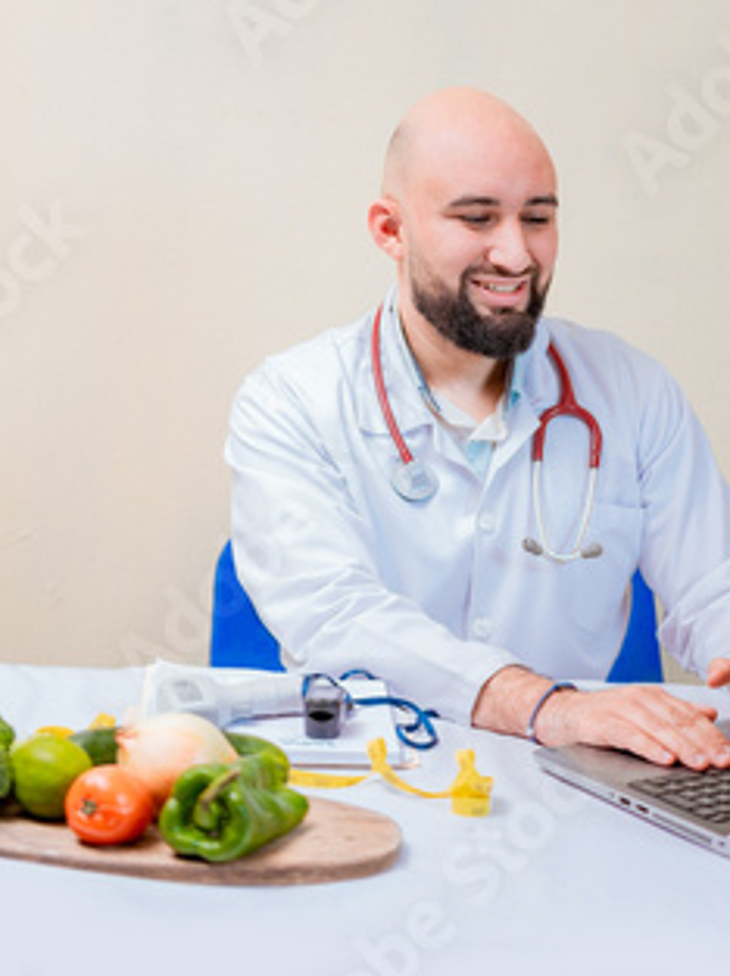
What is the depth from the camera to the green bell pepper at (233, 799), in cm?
121.7
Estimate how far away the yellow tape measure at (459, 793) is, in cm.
143.0
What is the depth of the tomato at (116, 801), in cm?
124.1
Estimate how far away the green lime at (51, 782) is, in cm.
127.3
